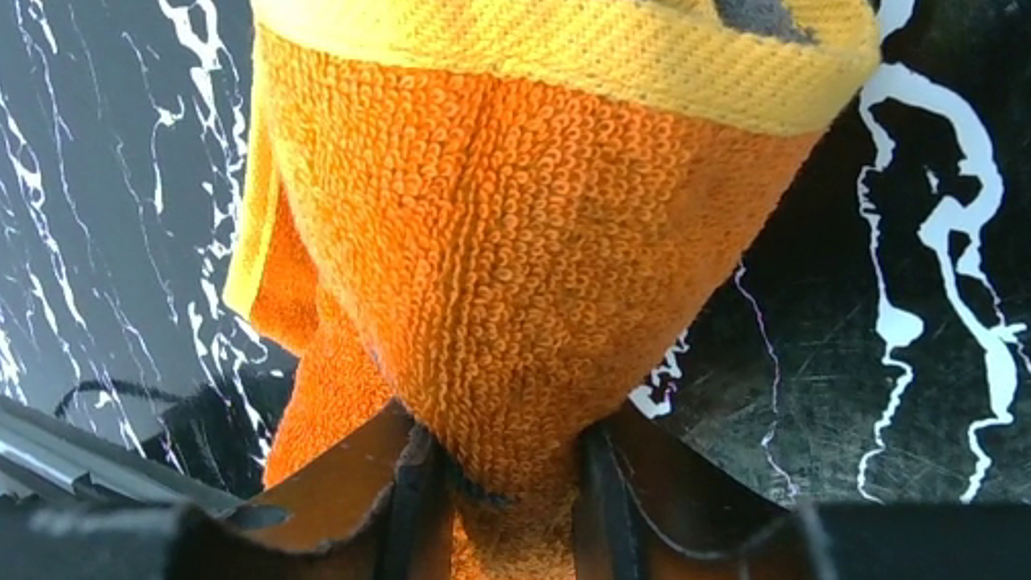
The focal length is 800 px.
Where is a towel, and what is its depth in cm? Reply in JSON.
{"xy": [546, 90], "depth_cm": 7.9}
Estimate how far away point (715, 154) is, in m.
0.083
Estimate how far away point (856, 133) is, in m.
0.121
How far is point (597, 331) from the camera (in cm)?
9.7
